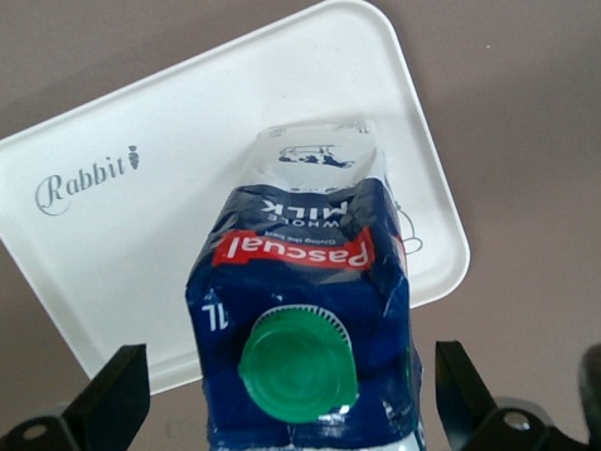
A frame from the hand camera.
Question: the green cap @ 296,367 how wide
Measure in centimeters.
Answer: Around 3.3 centimeters

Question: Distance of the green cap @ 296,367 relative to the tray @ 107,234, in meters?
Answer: Around 0.255 meters

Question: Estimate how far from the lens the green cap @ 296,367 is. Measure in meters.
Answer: Around 0.137 meters

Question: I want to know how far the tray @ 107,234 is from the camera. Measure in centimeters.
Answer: Around 34.6 centimeters

